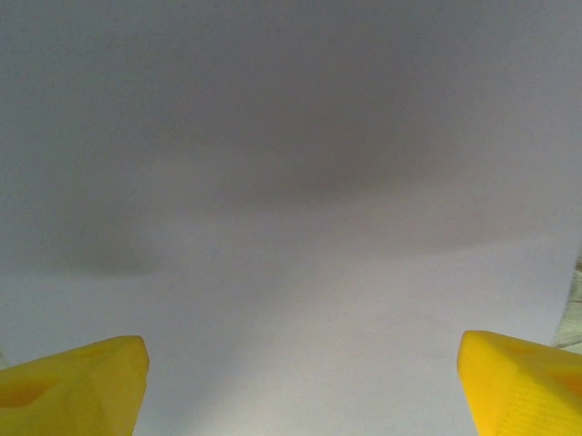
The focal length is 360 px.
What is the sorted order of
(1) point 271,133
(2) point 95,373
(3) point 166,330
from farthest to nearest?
(3) point 166,330 > (1) point 271,133 > (2) point 95,373

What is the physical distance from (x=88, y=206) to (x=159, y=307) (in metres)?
0.040

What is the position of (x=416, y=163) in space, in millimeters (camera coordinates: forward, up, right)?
(99, 15, 34)

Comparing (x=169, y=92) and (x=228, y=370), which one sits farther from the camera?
(x=228, y=370)

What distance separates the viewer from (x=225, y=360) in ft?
0.427

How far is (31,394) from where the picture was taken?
0.238 ft

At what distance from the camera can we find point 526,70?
3.50 inches

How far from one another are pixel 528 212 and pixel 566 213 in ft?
0.040

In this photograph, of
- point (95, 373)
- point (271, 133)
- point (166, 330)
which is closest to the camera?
point (95, 373)

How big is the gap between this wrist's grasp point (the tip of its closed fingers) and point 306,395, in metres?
0.060

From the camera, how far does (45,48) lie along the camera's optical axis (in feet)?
0.270

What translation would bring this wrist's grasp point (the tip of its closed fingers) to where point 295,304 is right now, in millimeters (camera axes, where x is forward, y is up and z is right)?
(27, 6, -1)

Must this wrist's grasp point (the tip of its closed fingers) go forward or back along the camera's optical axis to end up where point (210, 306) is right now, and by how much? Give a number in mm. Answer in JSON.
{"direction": "forward", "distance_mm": 26}

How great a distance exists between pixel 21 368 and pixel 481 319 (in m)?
0.134

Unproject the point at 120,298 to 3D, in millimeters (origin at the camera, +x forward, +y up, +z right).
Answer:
(116, -26, -57)

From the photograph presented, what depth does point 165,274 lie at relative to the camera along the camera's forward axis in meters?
0.112

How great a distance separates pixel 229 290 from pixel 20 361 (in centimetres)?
8.3

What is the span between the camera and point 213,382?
135mm

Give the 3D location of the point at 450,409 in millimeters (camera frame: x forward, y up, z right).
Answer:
(148, -80, 65)

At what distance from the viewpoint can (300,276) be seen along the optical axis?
114mm

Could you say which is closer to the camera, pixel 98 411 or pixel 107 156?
pixel 98 411

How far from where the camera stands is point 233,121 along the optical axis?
0.092m

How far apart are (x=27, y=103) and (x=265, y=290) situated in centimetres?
8.2

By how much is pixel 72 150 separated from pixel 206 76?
4.1cm

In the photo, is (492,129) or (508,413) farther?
(492,129)

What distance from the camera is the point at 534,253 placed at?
114 mm

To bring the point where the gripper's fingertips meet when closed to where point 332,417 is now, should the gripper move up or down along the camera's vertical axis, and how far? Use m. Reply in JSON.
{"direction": "down", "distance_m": 0.048}
